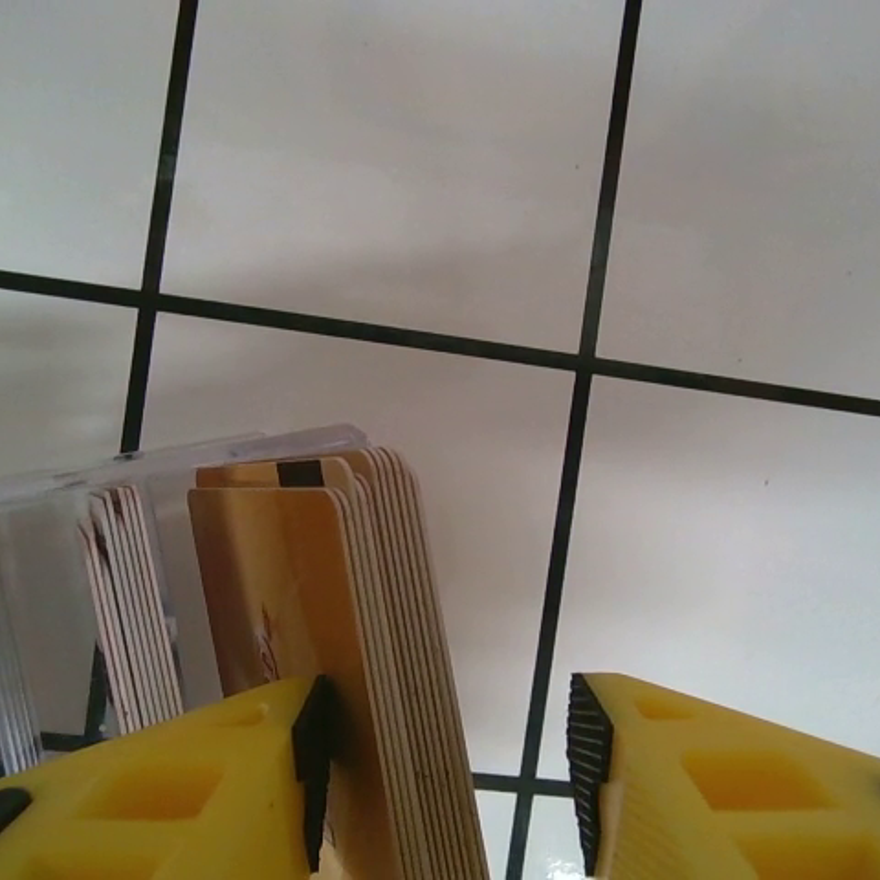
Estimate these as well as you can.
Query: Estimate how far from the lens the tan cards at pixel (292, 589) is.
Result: ~0.099 m
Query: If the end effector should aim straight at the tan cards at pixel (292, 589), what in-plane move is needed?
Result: left 0.022 m, up 0.011 m
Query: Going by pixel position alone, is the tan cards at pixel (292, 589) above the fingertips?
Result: yes
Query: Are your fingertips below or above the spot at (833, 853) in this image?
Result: above
